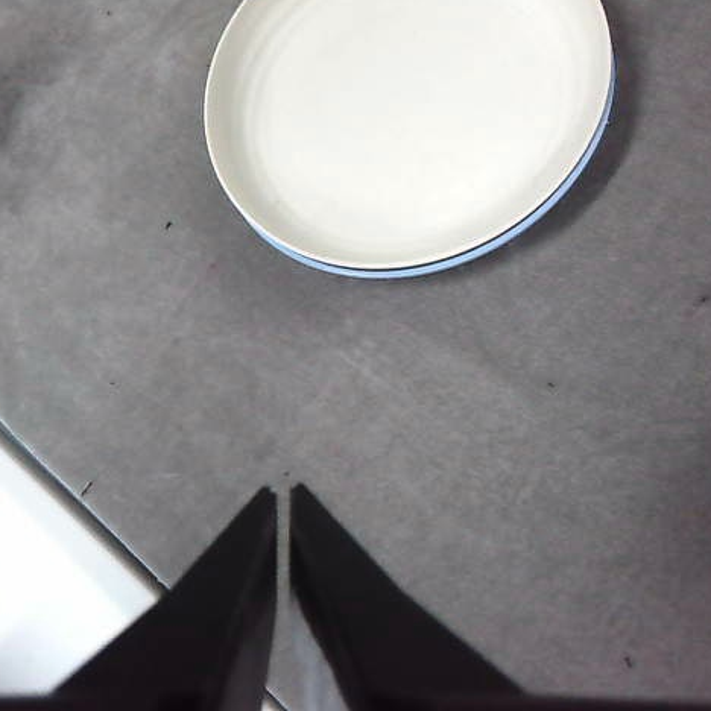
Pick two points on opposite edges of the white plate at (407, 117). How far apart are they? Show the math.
Physical span ≈ 20.1 cm
Edge pixels: (205, 130), (603, 130)
Span in pixels = 603 - 205 = 398 px
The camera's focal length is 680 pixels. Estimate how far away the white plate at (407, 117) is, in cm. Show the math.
Depth = focal length · physical span / span in pixels = 680 · 20.1 / 398 = 34.3 cm
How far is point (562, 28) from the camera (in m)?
0.339
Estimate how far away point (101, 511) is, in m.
0.365
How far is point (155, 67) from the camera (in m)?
0.447
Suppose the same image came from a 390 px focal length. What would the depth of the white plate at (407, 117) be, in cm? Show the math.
Depth = focal length · physical span / span in pixels = 390 · 20.1 / 398 = 19.7 cm
